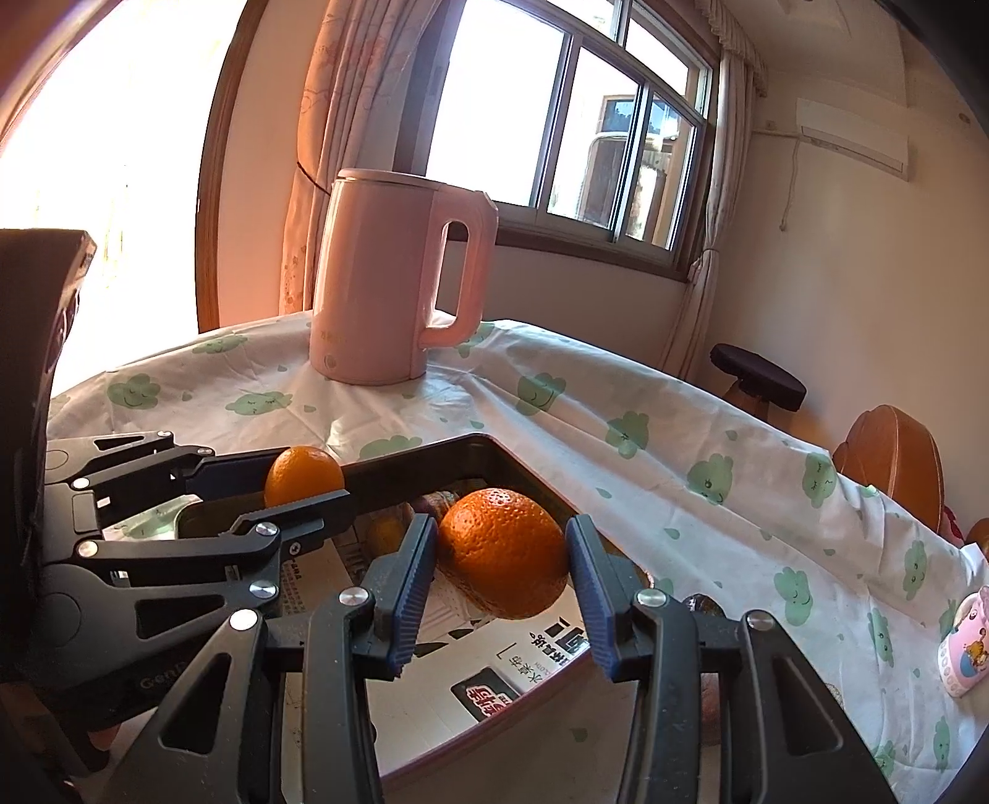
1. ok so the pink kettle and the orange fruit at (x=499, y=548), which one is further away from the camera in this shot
The pink kettle
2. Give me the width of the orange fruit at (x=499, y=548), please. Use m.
0.043 m
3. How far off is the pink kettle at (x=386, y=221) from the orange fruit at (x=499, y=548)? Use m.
0.313 m
